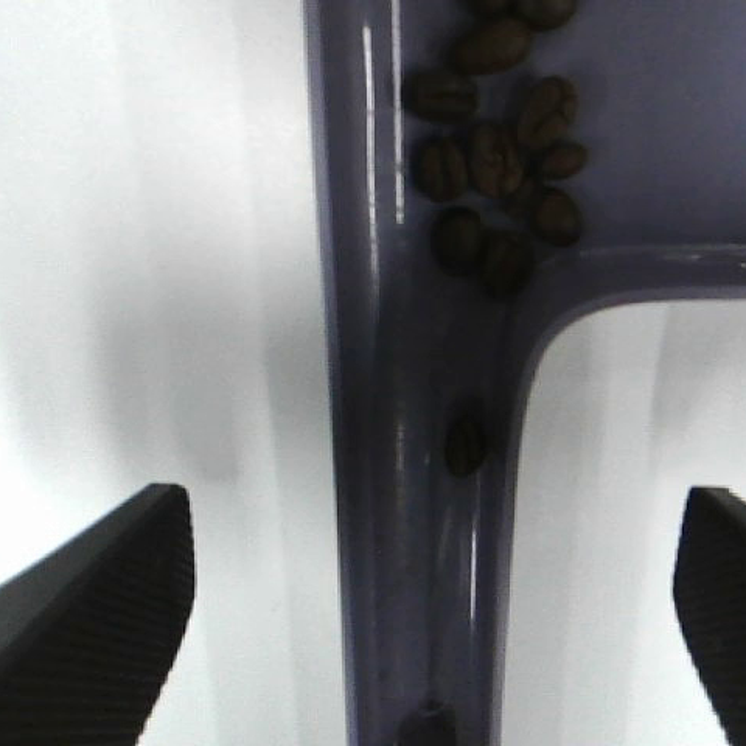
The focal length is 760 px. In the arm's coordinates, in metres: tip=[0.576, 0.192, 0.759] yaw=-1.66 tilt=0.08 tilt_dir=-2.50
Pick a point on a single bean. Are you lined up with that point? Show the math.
Single bean: pixel (467, 443)
Spot straight below the gripper: (423, 382)
Error right in the image ≈ 0.009 m
Error up in the image ≈ -0.014 m
Image right, in the arm's axes = (cos(yaw), sin(yaw)) = (cos(-1.66), sin(-1.66)) = (-0.089, -0.996)
Image up, in the arm's axes = (-sin(yaw), cos(yaw)) = (0.996, -0.089)
Move = error right · image right + error up · image up = 0.009 · (-0.089, -0.996) + (-0.014) · (0.996, -0.089) = (-0.015, -0.008) m
Target = tip + move = (0.576, 0.192) + (-0.015, -0.008) = (0.561, 0.184) m
Distance to move = √((-0.015)² + (-0.008)²) = 0.017 m
Lined up (within 0.02 m)? 0.017 < 0.02, so yes
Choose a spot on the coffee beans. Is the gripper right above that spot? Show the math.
Coffee beans: pixel (499, 148)
Spot straight below the gripper: (423, 382)
Error right in the image ≈ 0.013 m
Error up in the image ≈ 0.051 m
Image right, in the arm's axes = (cos(yaw), sin(yaw)) = (cos(-1.66), sin(-1.66)) = (-0.089, -0.996)
Image up, in the arm's axes = (-sin(yaw), cos(yaw)) = (0.996, -0.089)
Move = error right · image right + error up · image up = 0.013 · (-0.089, -0.996) + 0.051 · (0.996, -0.089) = (0.050, -0.017) m
Target = tip + move = (0.576, 0.192) + (0.050, -0.017) = (0.626, 0.175) m
Distance to move = √(0.050² + (-0.017)²) = 0.053 m
Lined up (within 0.02 m)? 0.053 ≥ 0.02, so no
